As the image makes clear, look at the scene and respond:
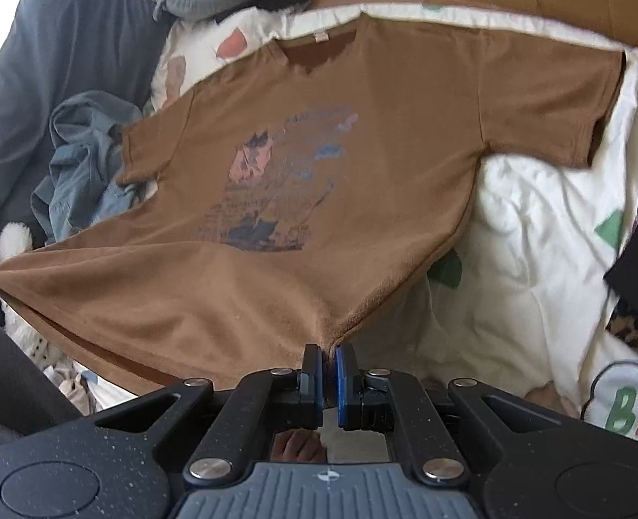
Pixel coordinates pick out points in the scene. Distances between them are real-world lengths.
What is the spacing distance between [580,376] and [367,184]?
1.101 feet

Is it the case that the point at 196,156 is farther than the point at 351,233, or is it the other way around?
the point at 196,156

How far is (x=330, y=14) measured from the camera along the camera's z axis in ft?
2.16

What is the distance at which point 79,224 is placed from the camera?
2.242 feet

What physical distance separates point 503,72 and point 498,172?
157 millimetres

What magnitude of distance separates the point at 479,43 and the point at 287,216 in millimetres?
380

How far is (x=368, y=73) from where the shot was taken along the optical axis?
1.807 ft

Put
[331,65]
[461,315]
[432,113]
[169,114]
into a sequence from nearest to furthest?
[461,315] < [432,113] < [331,65] < [169,114]

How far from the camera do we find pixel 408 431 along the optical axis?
6.7 centimetres

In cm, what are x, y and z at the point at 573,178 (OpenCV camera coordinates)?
(28.1, -9.1, 36.4)

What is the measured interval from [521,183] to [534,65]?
183 mm

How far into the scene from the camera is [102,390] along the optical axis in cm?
62.6

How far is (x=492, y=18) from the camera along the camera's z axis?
0.48 metres

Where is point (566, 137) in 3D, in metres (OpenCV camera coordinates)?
(0.281, -0.140, 0.370)

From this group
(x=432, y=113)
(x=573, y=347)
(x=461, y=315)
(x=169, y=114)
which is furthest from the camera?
(x=169, y=114)

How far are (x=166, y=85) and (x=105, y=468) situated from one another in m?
0.96

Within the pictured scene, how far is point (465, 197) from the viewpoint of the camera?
0.42 m

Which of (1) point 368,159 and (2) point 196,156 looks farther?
(2) point 196,156

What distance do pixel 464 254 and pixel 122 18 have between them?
91.6 centimetres

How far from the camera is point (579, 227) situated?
34.2cm

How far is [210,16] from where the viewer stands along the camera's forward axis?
75.3cm

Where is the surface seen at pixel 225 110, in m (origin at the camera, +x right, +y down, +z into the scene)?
(-0.179, -0.282, 0.694)

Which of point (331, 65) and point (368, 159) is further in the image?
point (331, 65)
